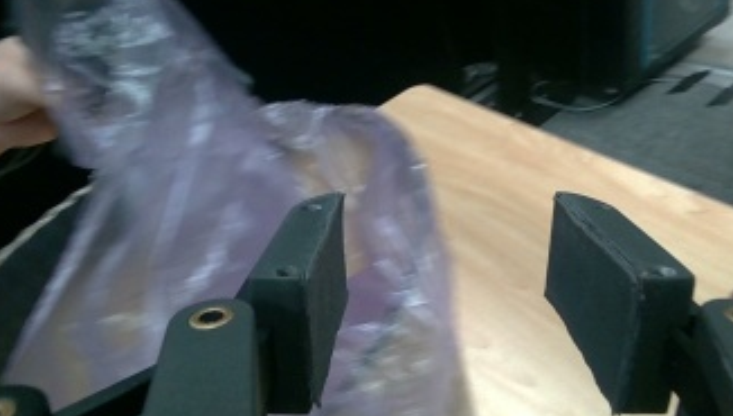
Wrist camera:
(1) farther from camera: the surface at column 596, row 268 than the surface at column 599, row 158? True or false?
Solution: False
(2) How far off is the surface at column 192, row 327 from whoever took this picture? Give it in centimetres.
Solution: About 7 centimetres.
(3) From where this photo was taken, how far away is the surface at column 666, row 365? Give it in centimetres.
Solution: It's 7 centimetres away.
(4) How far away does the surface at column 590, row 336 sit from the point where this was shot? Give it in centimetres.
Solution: It's about 8 centimetres away.
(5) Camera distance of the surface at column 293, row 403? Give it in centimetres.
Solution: It's 8 centimetres away.
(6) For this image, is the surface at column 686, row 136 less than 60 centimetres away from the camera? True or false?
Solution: False
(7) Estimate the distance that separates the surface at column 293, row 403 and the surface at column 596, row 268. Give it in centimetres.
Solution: Straight line: 5 centimetres.
